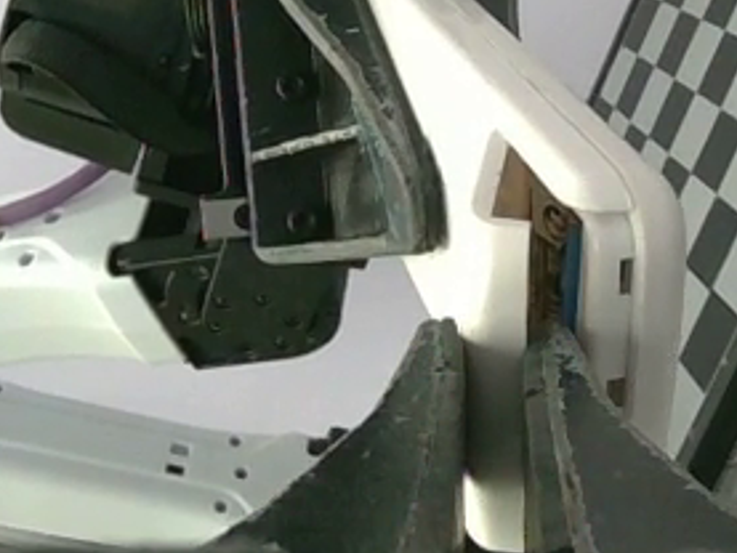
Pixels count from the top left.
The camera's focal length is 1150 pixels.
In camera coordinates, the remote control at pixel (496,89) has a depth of 6 inches.
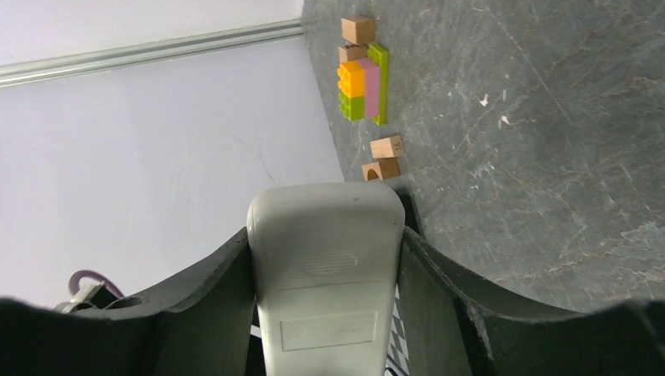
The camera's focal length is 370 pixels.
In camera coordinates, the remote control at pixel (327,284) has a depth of 5 inches.
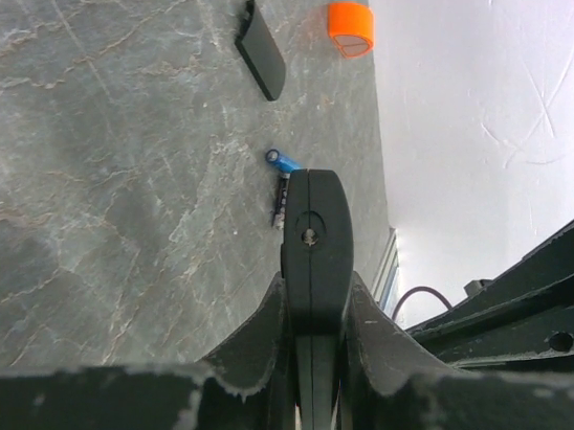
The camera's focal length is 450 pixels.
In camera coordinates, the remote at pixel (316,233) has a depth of 4 inches.
